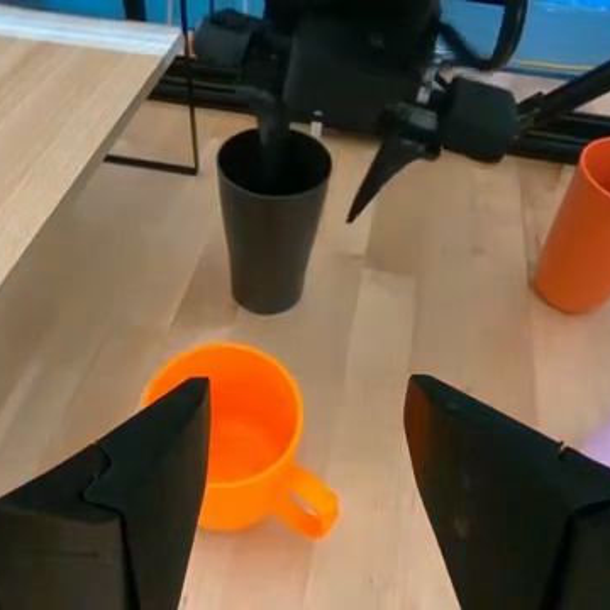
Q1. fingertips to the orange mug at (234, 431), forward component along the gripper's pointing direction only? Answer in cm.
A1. 22.9 cm

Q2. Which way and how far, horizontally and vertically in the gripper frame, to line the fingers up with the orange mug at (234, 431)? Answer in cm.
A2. Left: 2.4 cm; down: 15.1 cm

